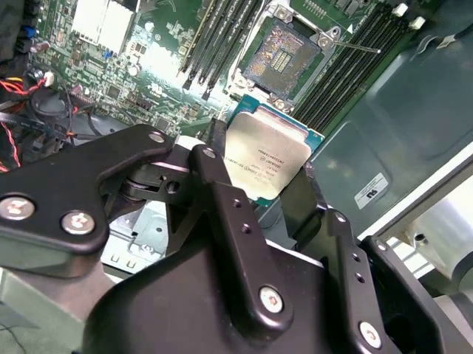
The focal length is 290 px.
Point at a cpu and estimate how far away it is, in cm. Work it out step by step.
Location: (267, 153)
Endpoints: (229, 125), (296, 174)
Apparent size = √((296 - 229)² + (174 - 125)²) = 83 px
Actual size ≈ 4.3 cm
Distance = focal length × actual size / apparent size = 290 × 4.3 / 83 = 15.0 cm
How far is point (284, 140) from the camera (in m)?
0.141
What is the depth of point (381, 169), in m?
0.229
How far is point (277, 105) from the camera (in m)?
0.299
